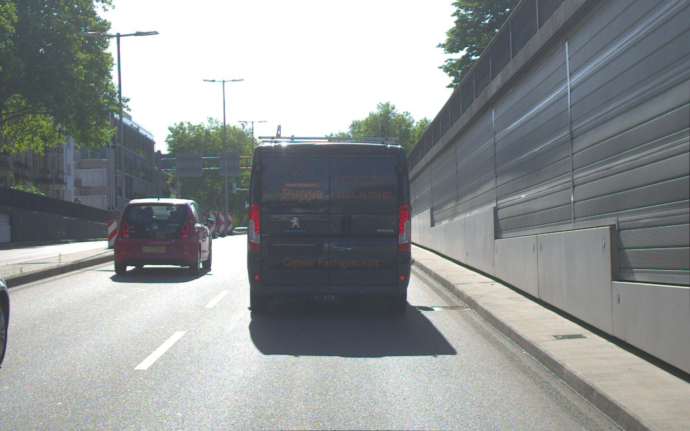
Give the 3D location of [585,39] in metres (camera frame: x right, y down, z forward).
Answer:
(2.51, -1.76, 12.69)

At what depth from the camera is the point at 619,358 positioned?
10472mm

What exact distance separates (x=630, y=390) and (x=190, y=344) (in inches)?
206

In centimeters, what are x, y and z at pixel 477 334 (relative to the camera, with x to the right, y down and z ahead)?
(150, 136, 1367)

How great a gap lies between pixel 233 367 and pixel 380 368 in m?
1.31

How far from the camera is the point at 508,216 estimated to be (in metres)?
19.0

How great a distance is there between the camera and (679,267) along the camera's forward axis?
30.5 ft

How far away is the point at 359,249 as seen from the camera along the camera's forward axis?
14636 millimetres

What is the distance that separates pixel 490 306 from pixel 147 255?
8.87 meters

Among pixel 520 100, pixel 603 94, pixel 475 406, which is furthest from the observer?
pixel 520 100

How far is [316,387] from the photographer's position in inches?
387

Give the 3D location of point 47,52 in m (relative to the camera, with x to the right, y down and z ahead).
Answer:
(-16.25, -8.65, 67.80)

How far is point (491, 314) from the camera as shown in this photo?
15372 millimetres

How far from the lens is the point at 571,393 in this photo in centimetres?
960

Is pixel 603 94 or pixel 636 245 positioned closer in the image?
pixel 636 245

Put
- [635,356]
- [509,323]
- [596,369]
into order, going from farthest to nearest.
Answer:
[509,323] > [635,356] > [596,369]

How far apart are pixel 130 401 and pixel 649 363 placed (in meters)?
4.20

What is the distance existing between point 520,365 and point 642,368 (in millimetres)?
1554

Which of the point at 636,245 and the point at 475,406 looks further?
the point at 636,245

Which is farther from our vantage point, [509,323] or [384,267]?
[384,267]

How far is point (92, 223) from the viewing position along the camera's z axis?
70.0 m

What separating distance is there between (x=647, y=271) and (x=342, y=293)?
4950 mm

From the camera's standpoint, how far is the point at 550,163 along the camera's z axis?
15.1 m
